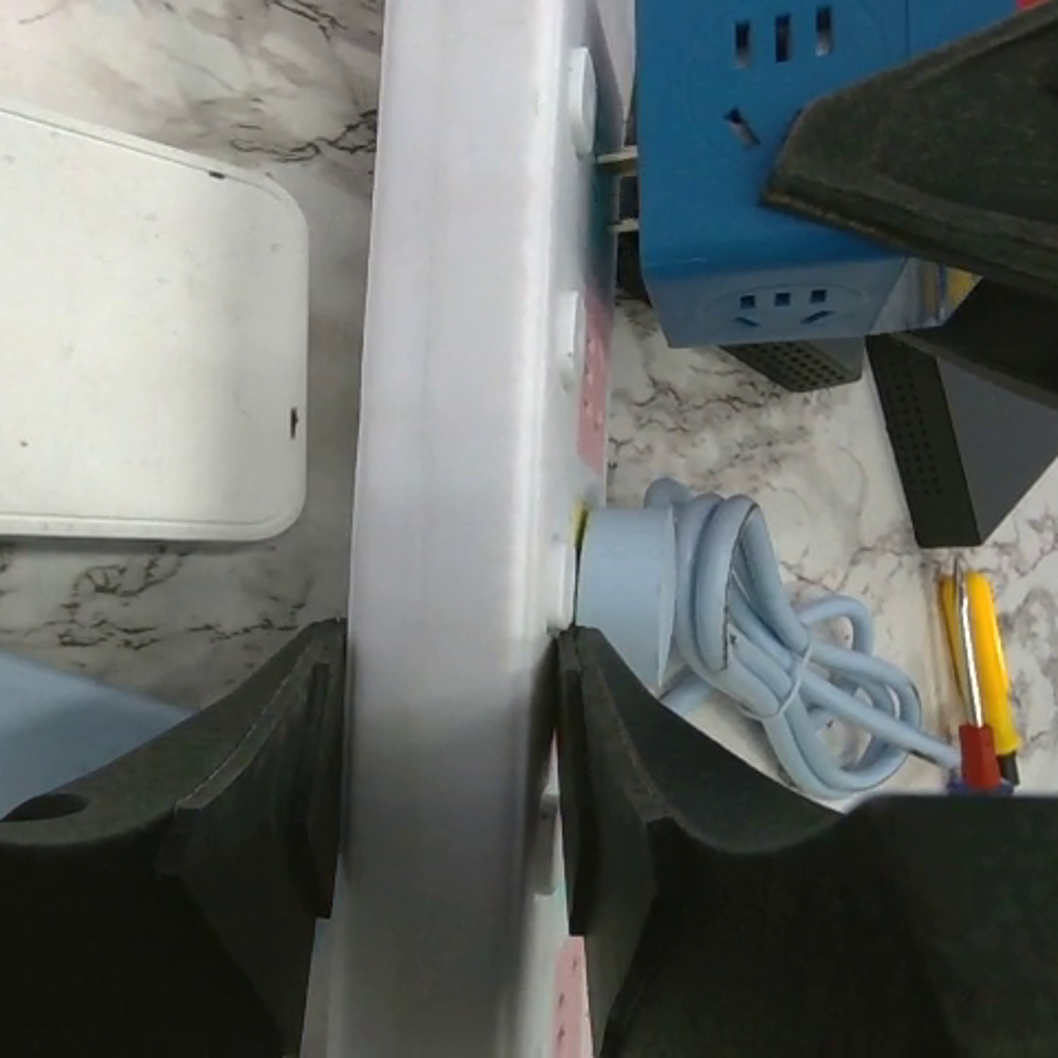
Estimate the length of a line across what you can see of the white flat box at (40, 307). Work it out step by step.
Physical span ≈ 6.7 cm
Opposite edges: (36, 536), (44, 121)
Span in pixels = √((44 - 36)² + (536 - 121)²) = 415 px
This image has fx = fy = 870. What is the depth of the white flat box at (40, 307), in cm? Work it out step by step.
Distance from the camera = focal length × physical span / span in pixels = 870 × 6.7 / 415 = 14.0 cm
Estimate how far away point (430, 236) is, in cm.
13.1
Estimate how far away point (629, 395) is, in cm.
25.5
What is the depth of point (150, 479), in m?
0.147
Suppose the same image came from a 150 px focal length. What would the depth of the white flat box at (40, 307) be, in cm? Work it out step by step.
Distance from the camera = focal length × physical span / span in pixels = 150 × 6.7 / 415 = 2.4 cm
